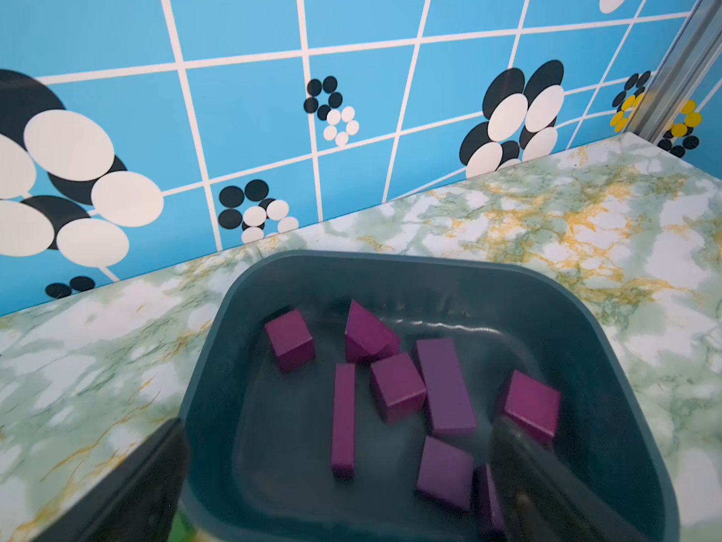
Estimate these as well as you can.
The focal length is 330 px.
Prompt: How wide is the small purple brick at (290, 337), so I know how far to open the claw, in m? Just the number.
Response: 0.029

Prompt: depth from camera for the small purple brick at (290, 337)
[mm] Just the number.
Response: 245

